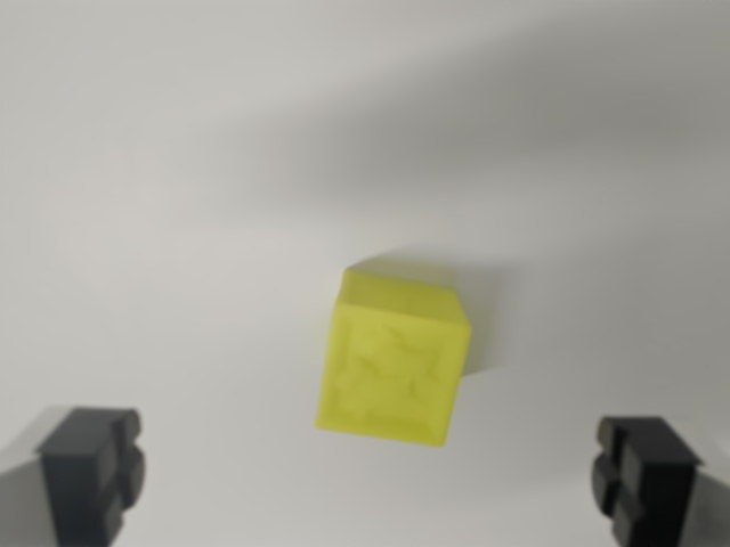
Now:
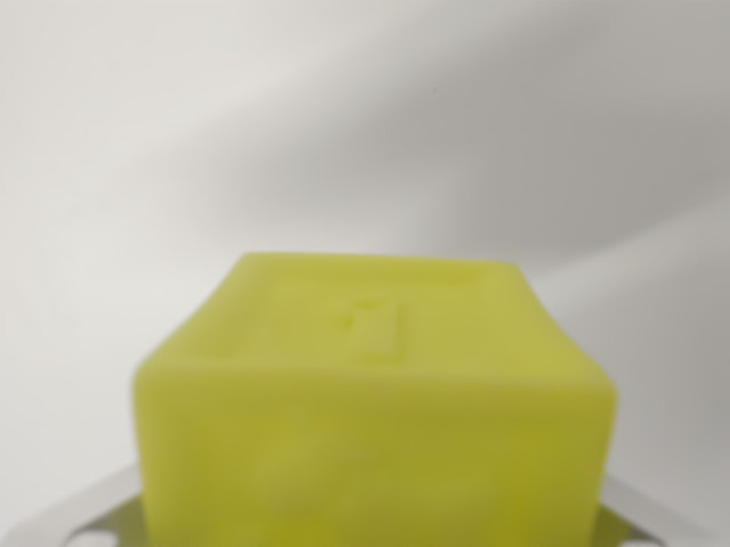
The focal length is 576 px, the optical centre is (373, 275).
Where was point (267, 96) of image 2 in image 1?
[326, 201]
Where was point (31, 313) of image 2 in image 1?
[117, 331]
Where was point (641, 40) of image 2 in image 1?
[600, 202]
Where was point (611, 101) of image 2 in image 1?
[573, 241]
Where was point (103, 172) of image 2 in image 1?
[194, 237]
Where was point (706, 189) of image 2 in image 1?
[634, 312]
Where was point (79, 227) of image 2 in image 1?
[168, 273]
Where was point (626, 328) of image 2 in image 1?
[564, 403]
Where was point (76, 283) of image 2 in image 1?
[157, 313]
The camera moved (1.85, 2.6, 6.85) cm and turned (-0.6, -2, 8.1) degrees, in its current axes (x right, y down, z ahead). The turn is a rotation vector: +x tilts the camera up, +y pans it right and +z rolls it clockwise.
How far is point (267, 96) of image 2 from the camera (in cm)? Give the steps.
Match in image 1: (326, 201)
Lens distortion: small
Without the rotation = (326, 201) rotated by (0.6, 2, -8.1) degrees = (336, 201)
Shift in y = 201 - 96 = 105 px
Pixels from centre = 201 - 275 = -74 px
Depth = (focal length * move down - pixels from centre * move ahead) / shift = (576 * 2.6 - (-74) * 6.85) / 105 = (1497.6 - (-506.9)) / 105 = 2004.5 / 105 = 19.1 cm
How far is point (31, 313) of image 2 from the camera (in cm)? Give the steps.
Match in image 1: (117, 331)
Lens distortion: small
Without the rotation = (117, 331) rotated by (0.6, 2, -8.1) degrees = (151, 358)
Shift in x = 151 - 31 = 120 px
Pixels from centre = 151 - 373 = -222 px
Depth = (focal length * move right - pixels from centre * move ahead) / shift = (576 * 1.85 - (-222) * 6.85) / 120 = (1065.6 - (-1520.7)) / 120 = 2586.3 / 120 = 21.6 cm
